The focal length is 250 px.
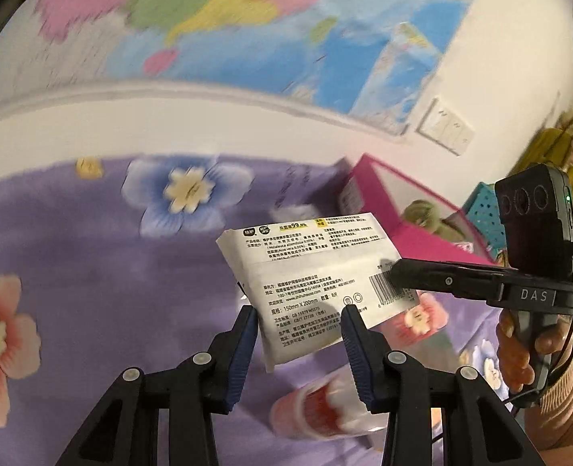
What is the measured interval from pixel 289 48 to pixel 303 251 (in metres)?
0.249

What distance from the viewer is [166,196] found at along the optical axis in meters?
0.276

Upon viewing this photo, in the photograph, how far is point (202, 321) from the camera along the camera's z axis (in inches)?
8.11

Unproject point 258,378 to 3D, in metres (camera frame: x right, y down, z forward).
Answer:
(-0.025, 0.125, 0.187)

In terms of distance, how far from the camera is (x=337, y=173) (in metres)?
0.400

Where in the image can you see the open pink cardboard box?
(412, 222)

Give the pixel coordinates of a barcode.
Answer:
[383, 287]

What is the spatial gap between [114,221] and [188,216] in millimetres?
99

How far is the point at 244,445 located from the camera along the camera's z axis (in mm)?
139

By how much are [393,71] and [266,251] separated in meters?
0.356

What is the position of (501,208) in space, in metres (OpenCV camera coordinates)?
(0.192, -0.026, 0.160)

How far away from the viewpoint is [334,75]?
11.08 inches

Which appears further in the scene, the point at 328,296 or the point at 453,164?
the point at 453,164

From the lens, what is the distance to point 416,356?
18.9 centimetres

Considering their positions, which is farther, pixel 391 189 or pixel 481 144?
pixel 481 144

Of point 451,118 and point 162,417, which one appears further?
point 451,118

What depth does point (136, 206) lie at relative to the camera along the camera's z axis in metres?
0.258

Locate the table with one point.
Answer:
(78, 271)

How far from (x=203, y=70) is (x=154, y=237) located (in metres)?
0.199

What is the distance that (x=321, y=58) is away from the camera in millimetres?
257
